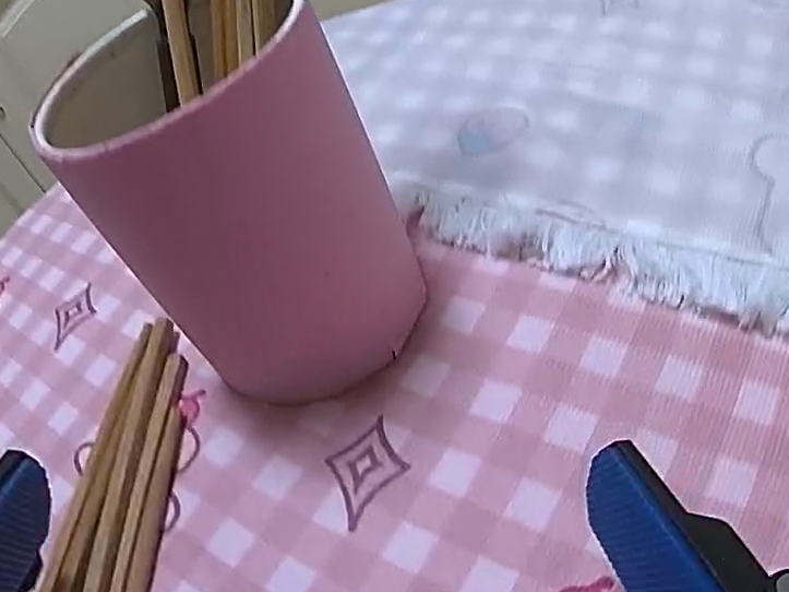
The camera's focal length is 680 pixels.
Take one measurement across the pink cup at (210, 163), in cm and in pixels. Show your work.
True span ~ 13.1 cm
Opposite edges: (147, 14), (311, 401)
Span in the image = sqrt((311 - 147)**2 + (401 - 14)**2) = 420 px
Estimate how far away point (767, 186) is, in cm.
19.2
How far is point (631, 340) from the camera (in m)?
0.183
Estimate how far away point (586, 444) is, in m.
0.168
